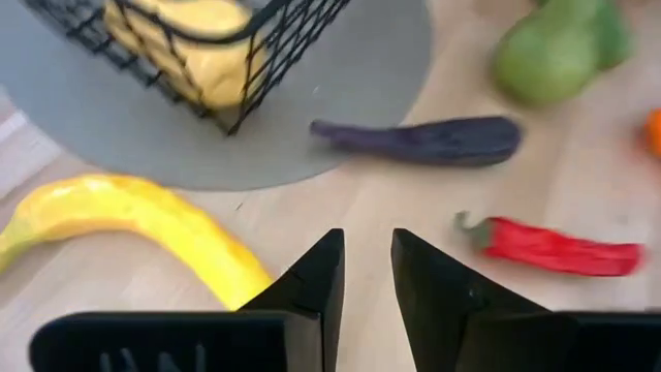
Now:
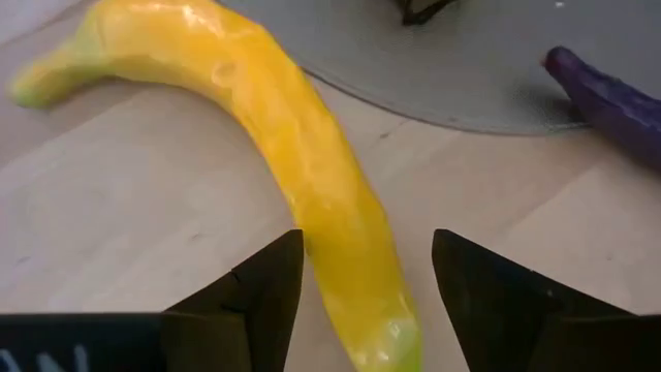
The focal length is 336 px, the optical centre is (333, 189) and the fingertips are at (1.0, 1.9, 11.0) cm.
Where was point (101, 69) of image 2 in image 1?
[35, 240]
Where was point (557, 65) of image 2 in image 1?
[318, 130]
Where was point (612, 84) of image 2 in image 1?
[350, 129]
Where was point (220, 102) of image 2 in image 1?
[125, 229]
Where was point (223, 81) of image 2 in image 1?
[127, 216]
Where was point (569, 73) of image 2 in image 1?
[326, 132]
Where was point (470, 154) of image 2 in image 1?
[296, 196]
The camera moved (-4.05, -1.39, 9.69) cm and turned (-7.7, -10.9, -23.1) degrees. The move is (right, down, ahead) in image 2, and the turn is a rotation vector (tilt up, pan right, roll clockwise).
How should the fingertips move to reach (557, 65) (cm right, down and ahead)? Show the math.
Same point in image 1: (318, 130)
Lens distortion: small
Without the rotation = (318, 130) rotated by (7.7, 10.9, 23.1) degrees = (416, 94)
Parallax in x = 416 − 557 = -141 px
Pixels from centre = 416 − 333 = 83 px
Depth = (focal length × move right − pixels from centre × move ahead) / parallax = (336 × (-4.05) − 83 × 9.69) / (-141) = (-1360.8 − 804.27) / (-141) = -2165.07 / (-141) = 15.4 cm
Right of the camera ≈ 10.5 cm
Down from the camera ≈ -5.7 cm
Offset = (right, down, depth) − fingertips = (10.5, -5.7, 15.4) − (1.0, 1.9, 11.0) = (9.5, -7.6, 4.4) cm
Between the fingers? no
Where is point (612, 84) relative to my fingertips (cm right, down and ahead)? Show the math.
Same point in image 1: (350, 129)
Lens distortion: small
Without the rotation = (350, 129) rotated by (7.7, 10.9, 23.1) degrees = (449, 105)
Parallax in x = 449 − 612 = -163 px
Pixels from centre = 449 − 333 = 116 px
Depth = (focal length × move right − pixels from centre × move ahead) / parallax = (336 × (-4.05) − 116 × 9.69) / (-163) = (-1360.8 − 1124.04) / (-163) = -2484.84 / (-163) = 15.2 cm
Right of the camera ≈ 12.9 cm
Down from the camera ≈ -4.8 cm
Offset = (right, down, depth) − fingertips = (12.9, -4.8, 15.2) − (1.0, 1.9, 11.0) = (11.9, -6.7, 4.2) cm
Between the fingers? no
